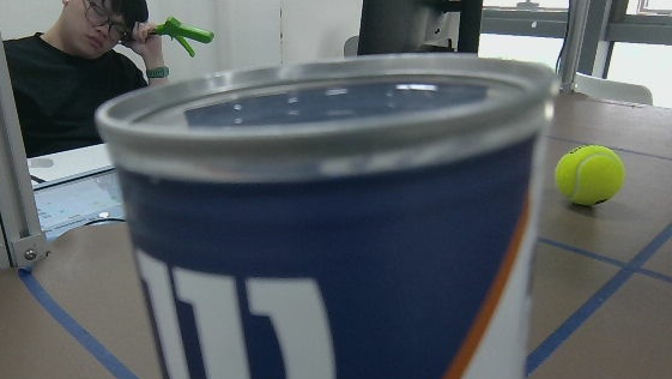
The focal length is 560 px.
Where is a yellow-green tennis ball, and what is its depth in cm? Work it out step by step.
Pixel: (591, 172)
Endpoints: (589, 145), (589, 204)
Apparent size = 204 - 145 = 59 px
Actual size ≈ 6.3 cm
Depth = focal length · actual size / apparent size = 560 · 6.3 / 59 = 59.8 cm
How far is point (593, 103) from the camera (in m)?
1.126
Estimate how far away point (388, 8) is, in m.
0.934
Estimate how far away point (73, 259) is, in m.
0.507
